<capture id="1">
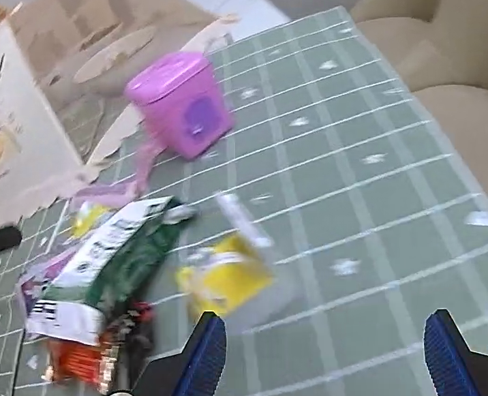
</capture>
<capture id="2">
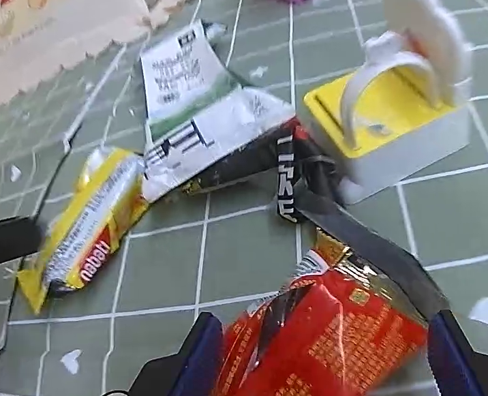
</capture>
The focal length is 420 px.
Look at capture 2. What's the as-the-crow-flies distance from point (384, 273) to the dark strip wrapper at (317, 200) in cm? 4.9 centimeters
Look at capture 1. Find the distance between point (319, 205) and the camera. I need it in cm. 32.3 centimeters
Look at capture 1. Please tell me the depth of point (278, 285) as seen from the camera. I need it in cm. 26.5 centimeters
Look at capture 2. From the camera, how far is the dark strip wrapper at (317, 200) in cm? 18.6 centimeters
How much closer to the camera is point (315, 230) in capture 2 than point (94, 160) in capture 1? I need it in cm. 33.4 centimeters
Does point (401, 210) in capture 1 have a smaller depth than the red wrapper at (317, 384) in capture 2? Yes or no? No
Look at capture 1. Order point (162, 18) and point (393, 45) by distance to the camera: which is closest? Point (162, 18)
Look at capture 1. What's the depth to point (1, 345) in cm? 37.1 centimeters
